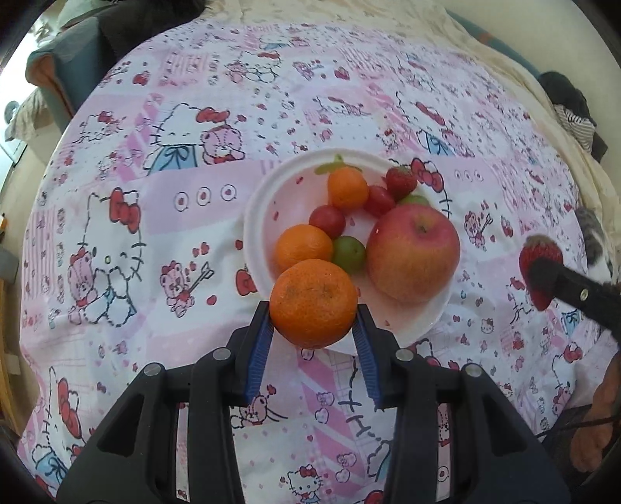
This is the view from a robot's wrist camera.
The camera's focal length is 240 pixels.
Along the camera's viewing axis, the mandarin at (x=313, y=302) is 9.9 cm out.
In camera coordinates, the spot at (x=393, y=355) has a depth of 7.7 cm.
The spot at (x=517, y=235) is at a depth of 24.3 cm.
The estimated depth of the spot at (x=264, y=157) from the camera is 22.1 cm.
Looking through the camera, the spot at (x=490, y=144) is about 30.9 cm away.
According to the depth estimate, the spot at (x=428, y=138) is 27.4 cm from the camera.
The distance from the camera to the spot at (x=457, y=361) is 18.0 cm.
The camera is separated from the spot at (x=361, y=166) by 24.1 cm.
